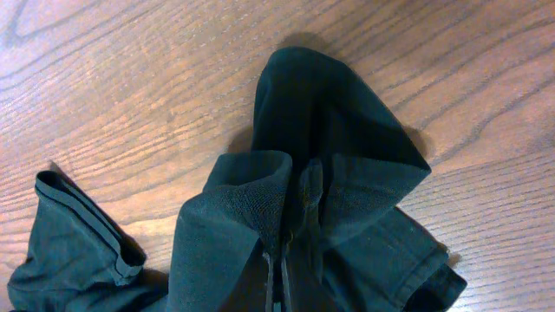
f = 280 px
Where along the depth axis is pixel <199, 178>, counting from the camera? Reply in plain English.
The camera's distance to pixel <199, 178> comes out to 9.6 inches.
which one closer to camera, pixel <77, 23> or pixel <362, 118>? Reply in plain English.
Comparing pixel <77, 23> with pixel <362, 118>, the nearer to the camera is pixel <362, 118>.
I want to know how far the black cloth near <338, 130> is from the camera. Reply in plain English.
In camera coordinates, the black cloth near <338, 130> has a depth of 7.5 inches.
What is the Euclidean distance between the black cloth near <338, 130> and pixel <367, 197>? Reply in plain English.
Taking depth into account, the black cloth near <338, 130> and pixel <367, 197> are 1.9 inches apart.
